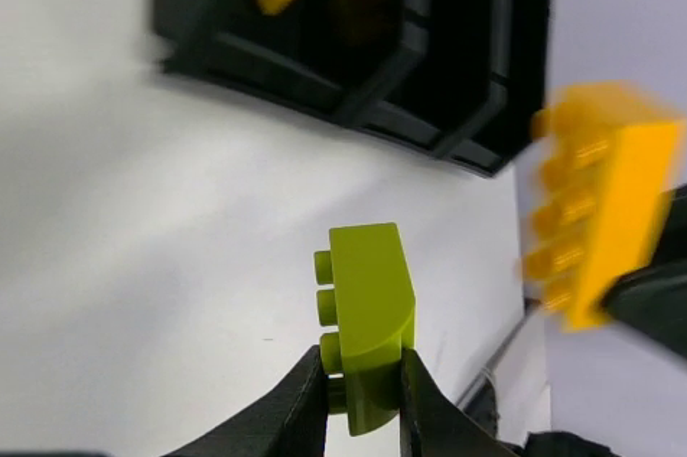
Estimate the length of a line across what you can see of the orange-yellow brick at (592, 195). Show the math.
Physical span ≈ 6.3 cm
Opposite edges: (563, 310), (622, 82)
Apparent span = √((622 - 563)² + (310 - 82)²) = 236 px
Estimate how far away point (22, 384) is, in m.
0.22
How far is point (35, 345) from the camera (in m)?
0.23
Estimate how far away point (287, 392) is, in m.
0.11
